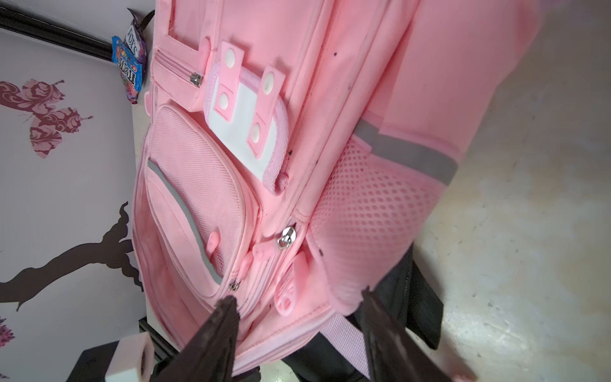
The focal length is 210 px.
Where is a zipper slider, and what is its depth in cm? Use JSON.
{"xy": [285, 238], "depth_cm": 15.1}
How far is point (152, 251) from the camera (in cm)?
28.6
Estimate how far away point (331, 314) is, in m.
0.13
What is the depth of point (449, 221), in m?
0.16
